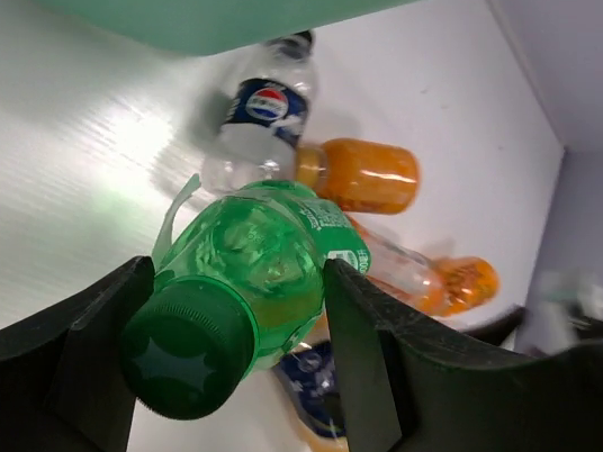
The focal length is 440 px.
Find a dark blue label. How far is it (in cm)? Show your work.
Location: (264, 102)
Edge pixels: (236, 96), (303, 121)
Size in the image = √((303 - 236)² + (121 - 96)²) = 72 px
Real size ≈ 5.1 cm
Distance from the camera = focal length × real size / size in the image = 440 × 5.1 / 72 = 31.2 cm
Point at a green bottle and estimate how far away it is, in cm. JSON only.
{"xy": [236, 297], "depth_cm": 11.0}
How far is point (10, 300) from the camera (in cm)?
25.4
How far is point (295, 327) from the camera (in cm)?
13.7
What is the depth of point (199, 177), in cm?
32.6
